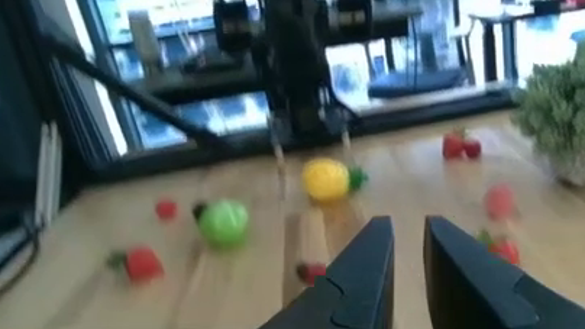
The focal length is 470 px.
What's the 3D distance the spot at pixel <42, 328> to the spot at pixel <274, 221>, in centimetres? A rough figure will do. Digits only.
Answer:
24
With the spot at pixel <548, 264> as zero, what's the depth of the spot at pixel <42, 328>, in centimetres? A rough figure will do. Digits only.
Answer:
9
How far is the spot at pixel <406, 139> from where the picture was taken, in centimetres? A rough figure will do. Digits only.
Answer:
72
Looking at this photo, what's the depth of the spot at pixel <535, 202>, in centimetres? A rough figure will do. Digits only.
Answer:
47
Range to the spot at pixel <274, 221>, in centimetres? A rough figure will do. Digits only.
Answer:
55
depth of the spot at pixel <533, 84>
(Unit: centimetres) A rough figure will do. Digits only.
Answer:
47
What is the distance between the camera and the spot at pixel <206, 286>, in centimetres? A rough figure will do. Digits only.
Answer:
46
